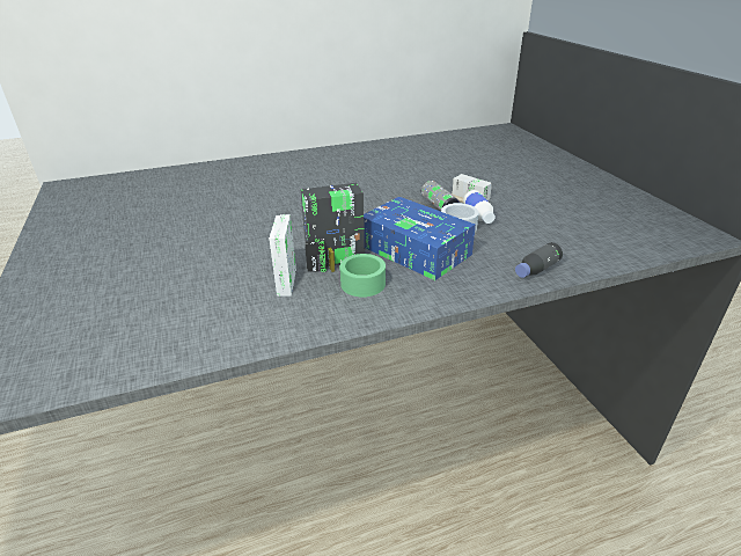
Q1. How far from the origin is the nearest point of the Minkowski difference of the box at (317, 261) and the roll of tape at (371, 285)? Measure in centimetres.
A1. ~5 centimetres

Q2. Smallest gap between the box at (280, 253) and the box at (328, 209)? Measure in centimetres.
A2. ~3 centimetres

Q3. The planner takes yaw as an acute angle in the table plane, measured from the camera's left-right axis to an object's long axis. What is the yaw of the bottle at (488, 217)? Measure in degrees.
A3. ~78°

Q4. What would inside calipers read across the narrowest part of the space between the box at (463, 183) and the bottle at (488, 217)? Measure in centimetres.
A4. ~2 centimetres

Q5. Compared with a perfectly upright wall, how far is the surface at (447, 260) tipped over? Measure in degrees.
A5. ~0°

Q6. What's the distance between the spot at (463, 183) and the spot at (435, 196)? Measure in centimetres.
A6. ~12 centimetres

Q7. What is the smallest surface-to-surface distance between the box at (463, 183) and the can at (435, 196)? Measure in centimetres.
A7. ~5 centimetres

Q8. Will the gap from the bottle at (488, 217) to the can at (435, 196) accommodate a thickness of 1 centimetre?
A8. yep

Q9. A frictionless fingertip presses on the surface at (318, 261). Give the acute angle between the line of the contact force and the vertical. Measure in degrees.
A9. ~90°

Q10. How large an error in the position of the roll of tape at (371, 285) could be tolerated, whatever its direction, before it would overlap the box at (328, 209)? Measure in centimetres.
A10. ~4 centimetres

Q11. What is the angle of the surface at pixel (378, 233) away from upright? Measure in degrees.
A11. ~0°

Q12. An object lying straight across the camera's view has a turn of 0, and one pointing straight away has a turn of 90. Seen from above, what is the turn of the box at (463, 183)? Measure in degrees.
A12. ~42°

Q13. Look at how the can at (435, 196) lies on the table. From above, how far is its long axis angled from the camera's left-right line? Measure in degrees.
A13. ~68°

